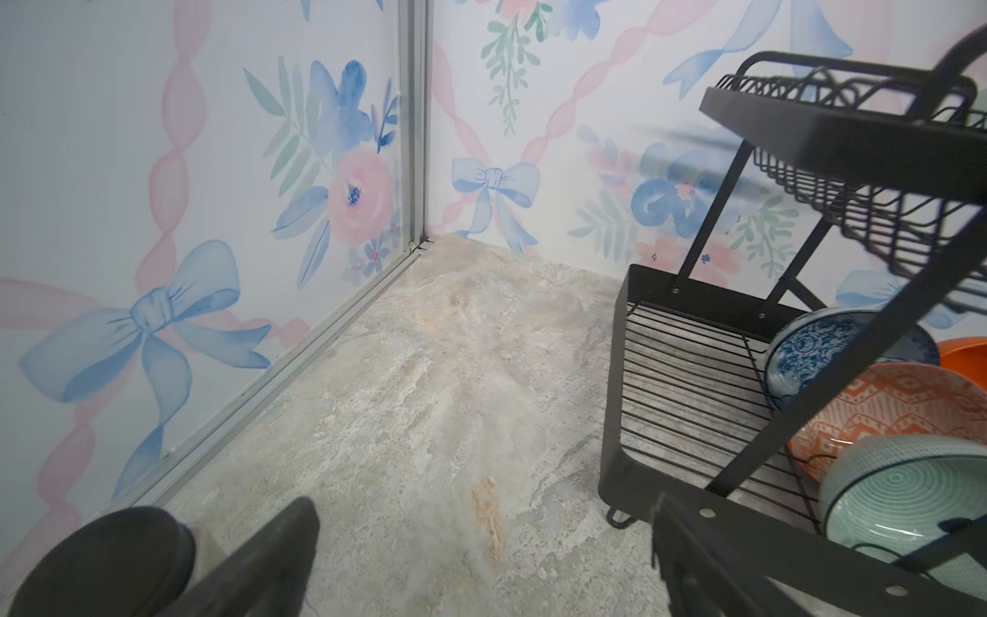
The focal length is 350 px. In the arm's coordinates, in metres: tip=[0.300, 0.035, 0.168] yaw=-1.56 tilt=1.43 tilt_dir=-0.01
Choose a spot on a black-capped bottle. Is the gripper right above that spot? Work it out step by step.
Black-capped bottle: pixel (106, 561)
Where the gripper would land: below the image
Offset right in the image ≈ -0.124 m
Offset up in the image ≈ 0.006 m
Image right, in the arm's axes = (cos(yaw), sin(yaw)) = (cos(-1.56), sin(-1.56)) = (0.011, -1.000)
Image up, in the arm's axes = (-sin(yaw), cos(yaw)) = (1.000, 0.011)
Move = offset right × image right + offset up × image up = -0.124 × (0.011, -1.000) + 0.006 × (1.000, 0.011) = (0.005, 0.124) m
Target = tip + move = (0.300, 0.035) + (0.005, 0.124) = (0.305, 0.159) m
Distance to move = √(0.005² + 0.124²) = 0.124 m
Lined up (within 0.02 m)? 0.124 ≥ 0.02, so no
